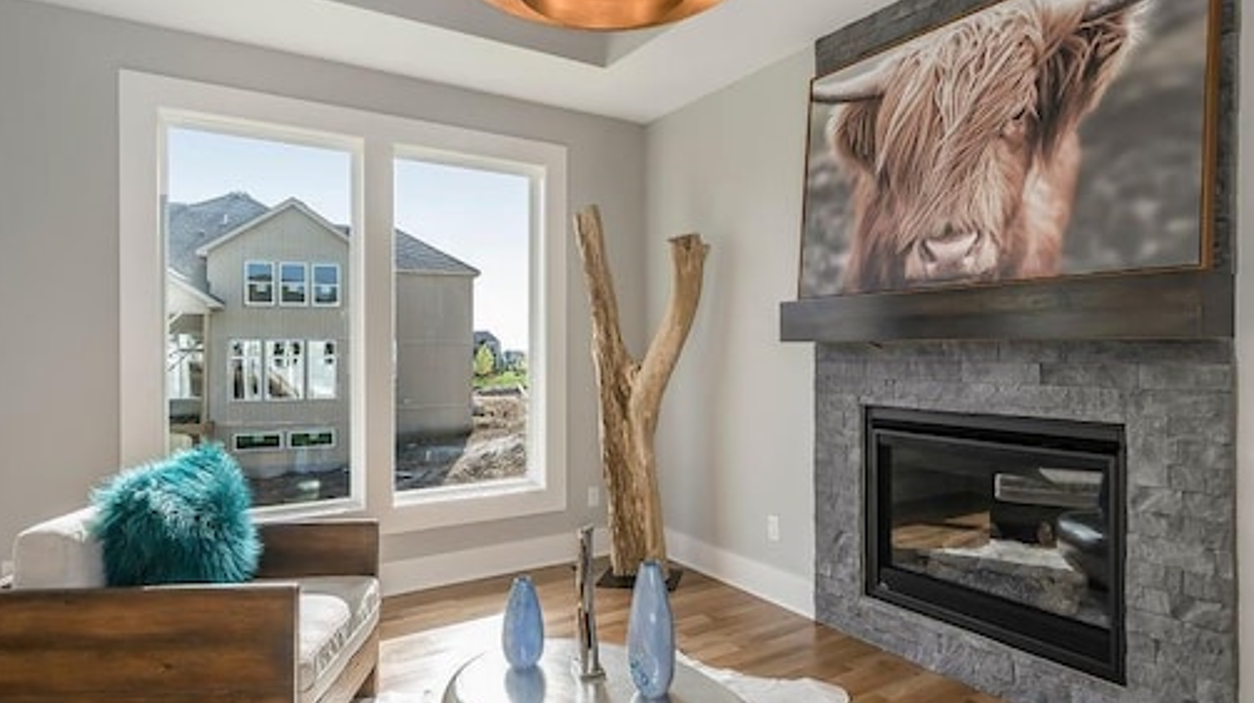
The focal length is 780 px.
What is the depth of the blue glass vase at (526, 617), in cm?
200.2
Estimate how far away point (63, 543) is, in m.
1.88
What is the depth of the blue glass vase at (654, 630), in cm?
180.7
